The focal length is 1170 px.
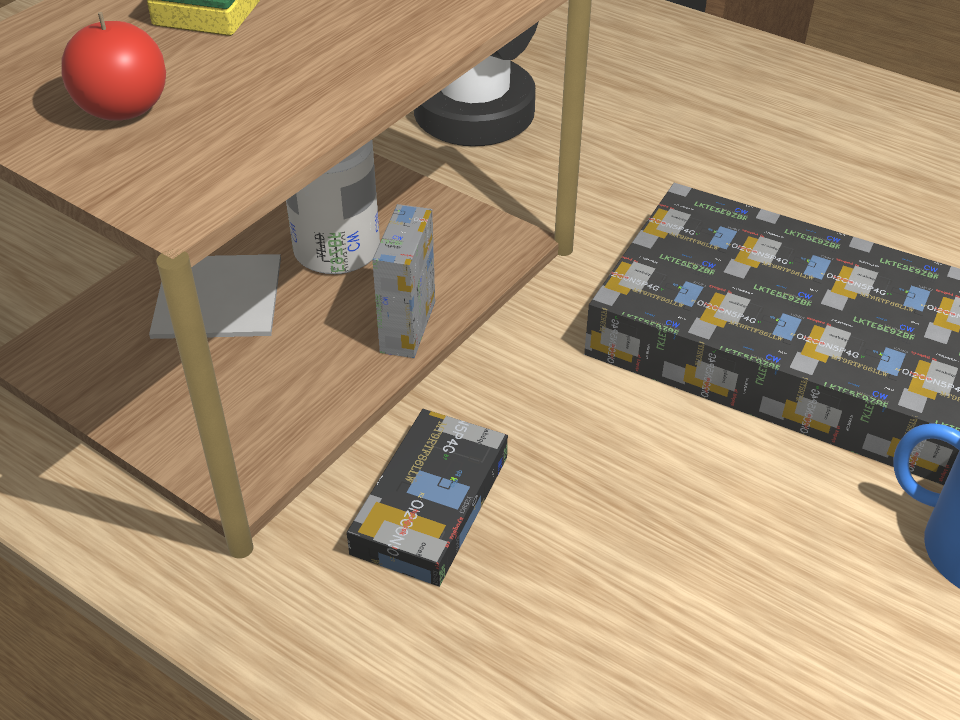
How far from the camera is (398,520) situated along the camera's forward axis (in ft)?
2.56

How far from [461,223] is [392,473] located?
0.983 ft

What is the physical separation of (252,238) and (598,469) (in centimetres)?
37.6

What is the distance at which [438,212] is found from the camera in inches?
41.02

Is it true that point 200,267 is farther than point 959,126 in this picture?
No

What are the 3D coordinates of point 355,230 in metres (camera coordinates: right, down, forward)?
(-0.101, -0.105, 0.952)

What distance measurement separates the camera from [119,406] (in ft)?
2.87

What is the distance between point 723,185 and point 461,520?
0.48 m

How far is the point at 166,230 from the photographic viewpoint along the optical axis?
63.5 centimetres

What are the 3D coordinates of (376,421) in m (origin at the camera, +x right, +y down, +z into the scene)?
(-0.078, 0.046, 0.879)

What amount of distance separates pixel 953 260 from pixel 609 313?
1.119ft

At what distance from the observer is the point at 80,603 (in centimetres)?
77.9

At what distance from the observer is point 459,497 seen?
79.6 centimetres

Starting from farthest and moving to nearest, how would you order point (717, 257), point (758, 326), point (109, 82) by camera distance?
point (717, 257) → point (758, 326) → point (109, 82)

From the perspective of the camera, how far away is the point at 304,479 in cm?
82.8

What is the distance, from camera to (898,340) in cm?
86.5

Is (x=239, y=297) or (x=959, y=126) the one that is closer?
(x=239, y=297)
